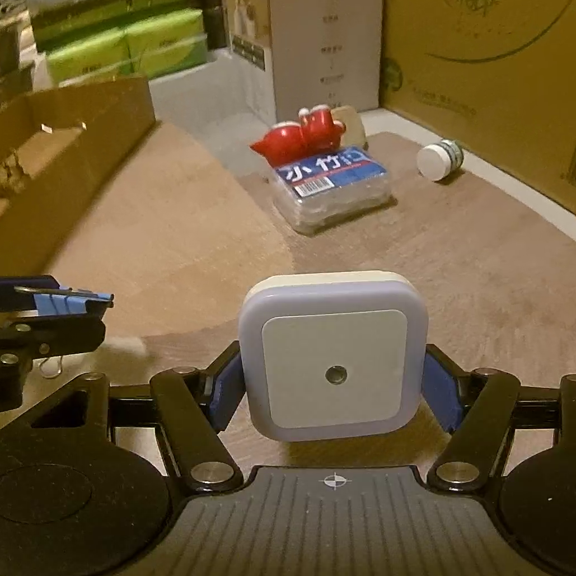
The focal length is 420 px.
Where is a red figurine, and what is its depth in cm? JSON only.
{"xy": [314, 132], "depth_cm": 32.0}
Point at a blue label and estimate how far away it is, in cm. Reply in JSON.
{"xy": [330, 171], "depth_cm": 31.1}
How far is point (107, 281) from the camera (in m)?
0.268
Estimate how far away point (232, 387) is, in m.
0.110
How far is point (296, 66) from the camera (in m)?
0.388
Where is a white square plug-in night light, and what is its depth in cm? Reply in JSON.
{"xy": [333, 347], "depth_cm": 11.6}
